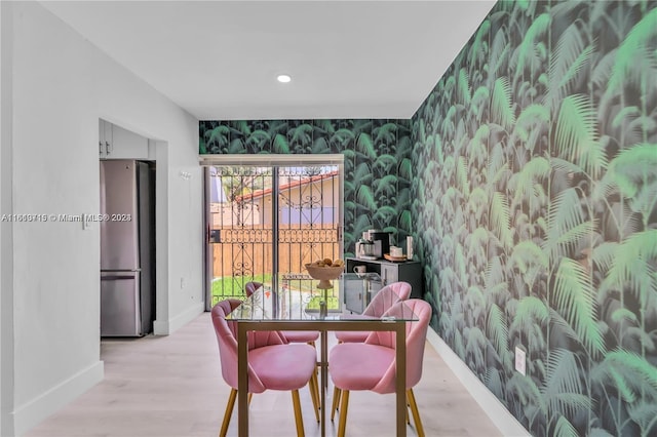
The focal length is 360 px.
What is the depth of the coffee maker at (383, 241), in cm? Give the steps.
Opposite edges: (380, 230), (380, 257)
True size: about 33.3 cm
Size in the image = 257 - 230 = 27 px
Distance = focal length * true size / size in the image = 360 * 33.3 / 27 = 444.0 cm
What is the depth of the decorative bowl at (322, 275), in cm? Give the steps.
Opposite edges: (305, 267), (343, 270)
True size: about 24.2 cm
Size in the image = sqrt((343 - 305)^2 + (270 - 267)^2) = 38 px
Distance = focal length * true size / size in the image = 360 * 24.2 / 38 = 229.3 cm
